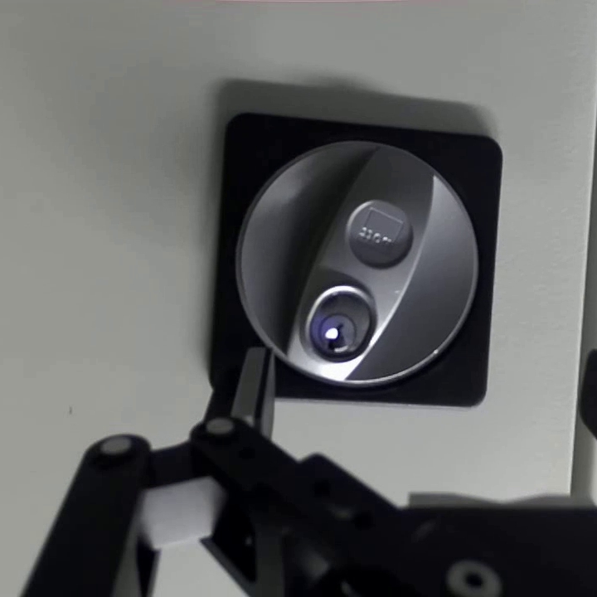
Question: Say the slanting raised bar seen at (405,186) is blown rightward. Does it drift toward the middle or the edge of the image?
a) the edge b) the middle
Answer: a

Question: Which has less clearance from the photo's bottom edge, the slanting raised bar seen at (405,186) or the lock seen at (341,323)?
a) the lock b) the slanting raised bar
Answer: a

